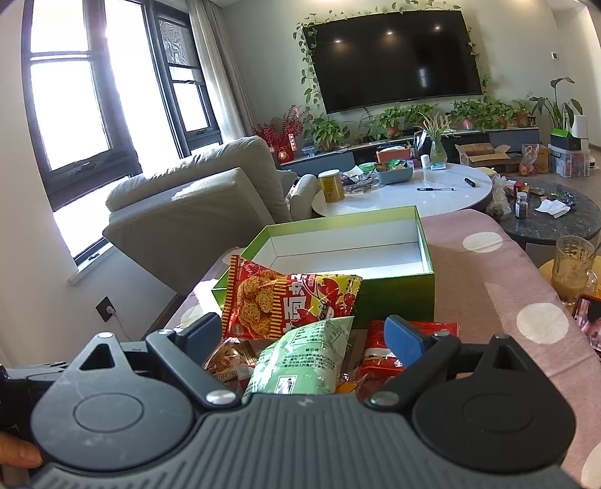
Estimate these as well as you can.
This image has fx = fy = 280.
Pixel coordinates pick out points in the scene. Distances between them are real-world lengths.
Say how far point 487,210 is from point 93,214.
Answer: 66.3 inches.
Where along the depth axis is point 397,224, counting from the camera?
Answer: 17.7 inches.
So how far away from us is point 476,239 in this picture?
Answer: 15.9 inches.
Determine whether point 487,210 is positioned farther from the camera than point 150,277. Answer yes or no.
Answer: No.
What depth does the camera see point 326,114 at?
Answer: 94.7 inches.
